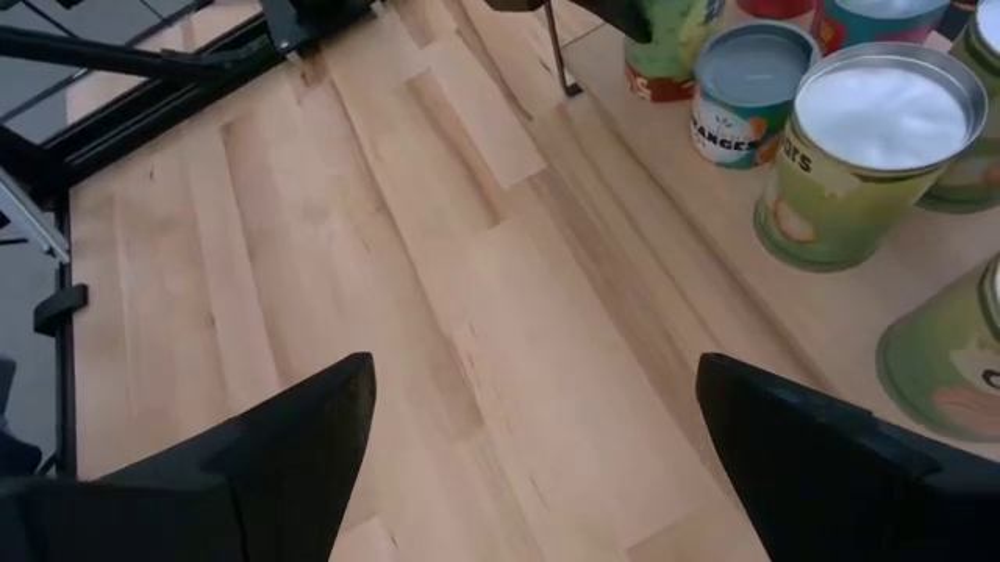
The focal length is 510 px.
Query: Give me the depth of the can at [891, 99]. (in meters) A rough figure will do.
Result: 0.22 m.
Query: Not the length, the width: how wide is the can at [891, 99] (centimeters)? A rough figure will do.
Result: 7 cm.
